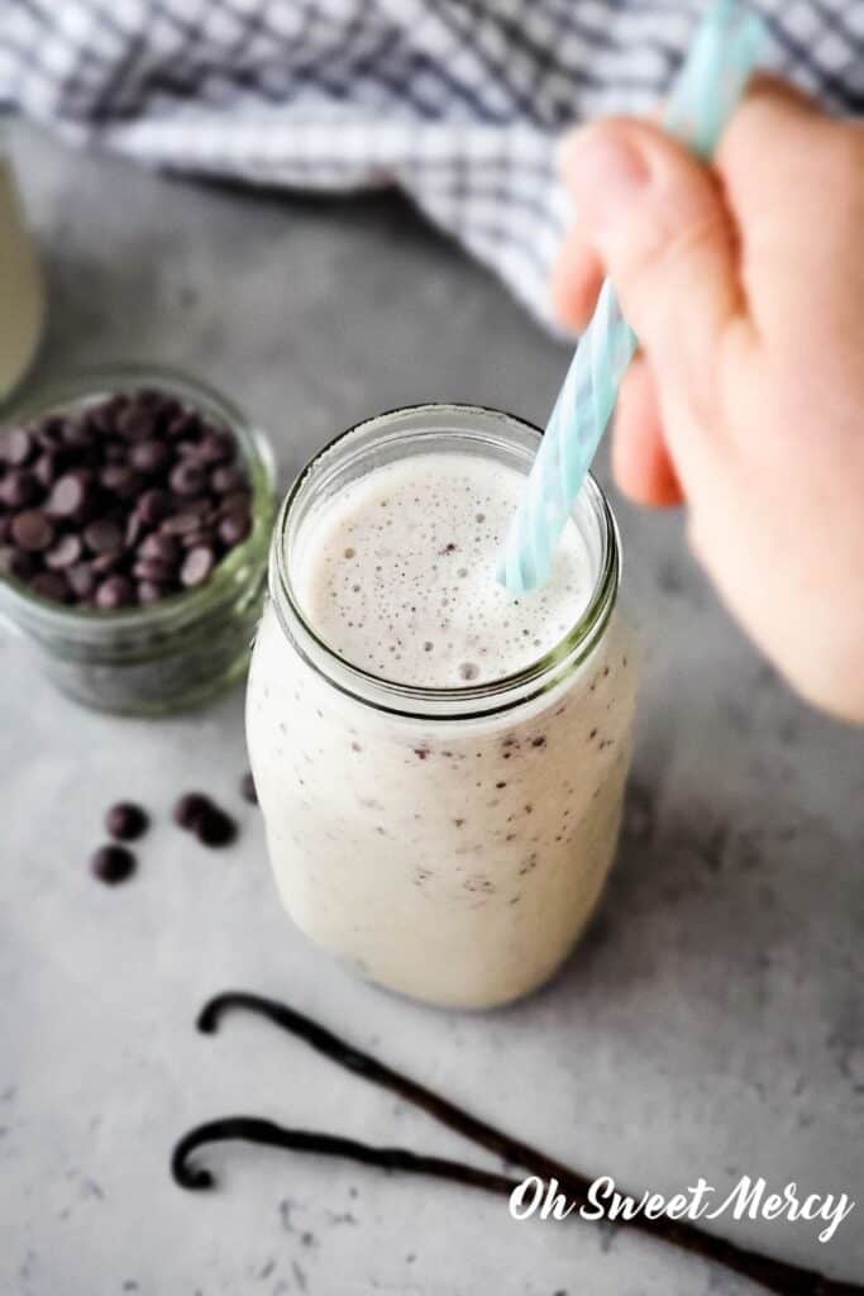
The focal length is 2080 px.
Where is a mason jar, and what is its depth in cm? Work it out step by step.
Pixel: (443, 767)
Opposite edges: (418, 410), (459, 1006)
Apparent span = sqrt((459 - 418)^2 + (1006 - 410)^2) = 597 px
Real span ≈ 13.2 cm
Distance = focal length * real span / apparent span = 2080 * 13.2 / 597 = 46.0 cm
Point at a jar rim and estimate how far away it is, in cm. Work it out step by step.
Pixel: (459, 692)
Opposite edges: (272, 539), (604, 628)
Apparent span = sqrt((604 - 272)^2 + (628 - 539)^2) = 344 px
Real span ≈ 7.0 cm
Distance = focal length * real span / apparent span = 2080 * 7.0 / 344 = 42.3 cm
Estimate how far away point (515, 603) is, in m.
0.451
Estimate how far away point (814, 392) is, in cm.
36.8
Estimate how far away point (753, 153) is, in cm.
38.9
